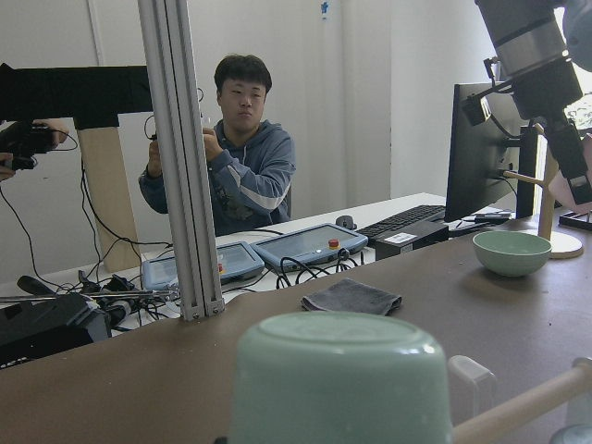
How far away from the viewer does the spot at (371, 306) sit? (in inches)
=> Its depth is about 27.3 inches.
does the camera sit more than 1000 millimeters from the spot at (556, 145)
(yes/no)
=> no
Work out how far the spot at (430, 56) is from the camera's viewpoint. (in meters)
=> Somewhere near 2.437 meters.
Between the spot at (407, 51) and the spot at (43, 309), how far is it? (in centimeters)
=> Best guess: 220.0 centimeters.
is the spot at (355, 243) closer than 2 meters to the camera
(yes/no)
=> yes
